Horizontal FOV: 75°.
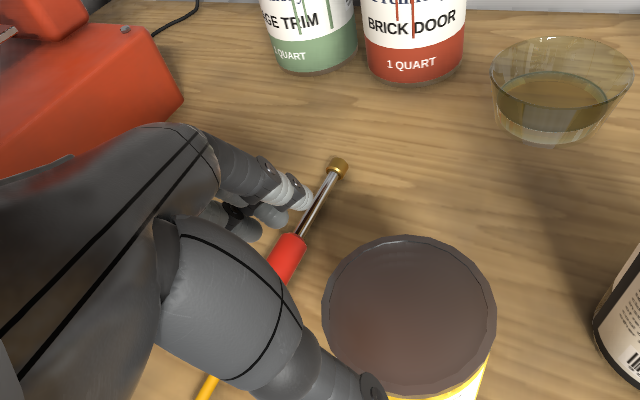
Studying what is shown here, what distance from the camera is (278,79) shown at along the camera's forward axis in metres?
0.526

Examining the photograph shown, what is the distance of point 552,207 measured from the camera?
12.94 inches

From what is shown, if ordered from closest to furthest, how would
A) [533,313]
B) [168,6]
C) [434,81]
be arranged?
[533,313]
[434,81]
[168,6]

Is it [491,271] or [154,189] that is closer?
[154,189]

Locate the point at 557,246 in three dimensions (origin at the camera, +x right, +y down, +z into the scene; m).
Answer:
(0.175, 0.034, 0.306)

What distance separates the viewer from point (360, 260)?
0.662ft

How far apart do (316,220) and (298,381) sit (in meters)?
0.278

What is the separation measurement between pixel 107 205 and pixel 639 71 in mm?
505

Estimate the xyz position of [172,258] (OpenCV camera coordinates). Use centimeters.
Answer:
(-2.6, 1.0, 7.4)

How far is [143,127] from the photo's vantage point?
104 mm

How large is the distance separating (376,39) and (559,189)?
23.2 centimetres

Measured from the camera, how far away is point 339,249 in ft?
1.120

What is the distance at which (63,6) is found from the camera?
0.465 m

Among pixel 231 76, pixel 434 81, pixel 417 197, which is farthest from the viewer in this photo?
pixel 231 76

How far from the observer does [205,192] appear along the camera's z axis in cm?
9.8

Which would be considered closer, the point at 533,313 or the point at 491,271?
the point at 533,313

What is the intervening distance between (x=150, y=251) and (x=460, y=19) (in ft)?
1.431

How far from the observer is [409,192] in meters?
0.366

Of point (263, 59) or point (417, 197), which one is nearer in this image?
point (417, 197)

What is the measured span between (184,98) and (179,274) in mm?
511

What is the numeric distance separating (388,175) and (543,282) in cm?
15.4

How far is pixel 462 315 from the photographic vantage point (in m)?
0.175

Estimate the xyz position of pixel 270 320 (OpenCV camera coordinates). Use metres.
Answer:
(-0.010, 0.024, 0.082)
